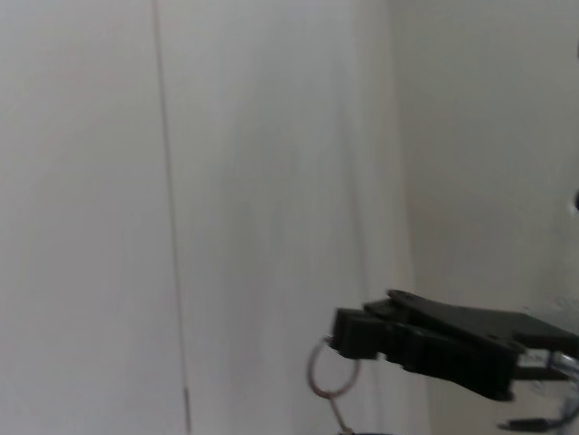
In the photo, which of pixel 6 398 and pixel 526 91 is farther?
pixel 526 91

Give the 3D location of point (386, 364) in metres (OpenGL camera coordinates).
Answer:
(0.186, -0.281, -1.160)

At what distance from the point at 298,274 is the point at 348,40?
0.530 meters

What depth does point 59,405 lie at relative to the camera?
437mm

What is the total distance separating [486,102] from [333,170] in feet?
1.867

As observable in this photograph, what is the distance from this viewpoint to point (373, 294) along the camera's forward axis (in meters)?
1.132

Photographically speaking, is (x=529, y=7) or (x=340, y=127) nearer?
(x=340, y=127)

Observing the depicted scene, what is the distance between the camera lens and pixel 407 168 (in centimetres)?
146.4

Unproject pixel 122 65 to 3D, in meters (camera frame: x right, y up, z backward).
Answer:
(-0.148, 0.134, -0.532)

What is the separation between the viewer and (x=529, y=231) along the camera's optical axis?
4.383 ft

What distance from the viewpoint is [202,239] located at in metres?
0.621

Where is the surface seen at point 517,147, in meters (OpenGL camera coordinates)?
(0.505, 0.155, -1.351)

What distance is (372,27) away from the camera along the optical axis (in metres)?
1.318

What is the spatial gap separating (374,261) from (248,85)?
0.527 meters

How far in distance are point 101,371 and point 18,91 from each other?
0.722 feet

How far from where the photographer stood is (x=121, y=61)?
531mm

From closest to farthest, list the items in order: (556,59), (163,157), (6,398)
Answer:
1. (6,398)
2. (163,157)
3. (556,59)

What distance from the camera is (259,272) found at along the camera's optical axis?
72.9 centimetres

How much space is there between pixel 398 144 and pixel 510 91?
0.269 meters

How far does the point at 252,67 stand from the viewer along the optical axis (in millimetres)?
764

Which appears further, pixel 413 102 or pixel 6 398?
pixel 413 102

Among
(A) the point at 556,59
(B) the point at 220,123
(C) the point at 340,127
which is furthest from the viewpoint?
(A) the point at 556,59

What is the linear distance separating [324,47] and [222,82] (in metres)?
0.376
